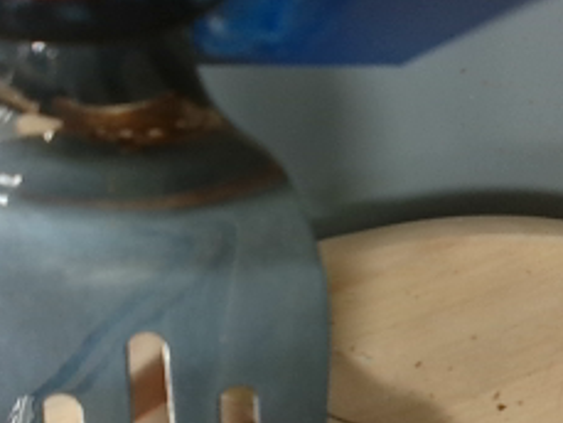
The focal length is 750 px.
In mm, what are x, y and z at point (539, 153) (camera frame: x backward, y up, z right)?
(-140, 11, 48)

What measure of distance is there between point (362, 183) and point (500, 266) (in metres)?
0.028

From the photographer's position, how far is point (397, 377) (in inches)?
5.24

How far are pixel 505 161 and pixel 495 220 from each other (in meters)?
0.015

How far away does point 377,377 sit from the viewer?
13.2 cm

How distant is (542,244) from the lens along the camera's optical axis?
0.126 metres

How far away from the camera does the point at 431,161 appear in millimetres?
137

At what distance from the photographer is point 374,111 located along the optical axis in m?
0.132

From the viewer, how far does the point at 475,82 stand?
0.133 m

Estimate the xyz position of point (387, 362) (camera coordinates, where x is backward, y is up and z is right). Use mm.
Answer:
(-132, -26, 18)

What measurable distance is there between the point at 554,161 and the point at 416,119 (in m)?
0.028

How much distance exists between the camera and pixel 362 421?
0.444 feet

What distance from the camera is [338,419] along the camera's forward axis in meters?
0.134
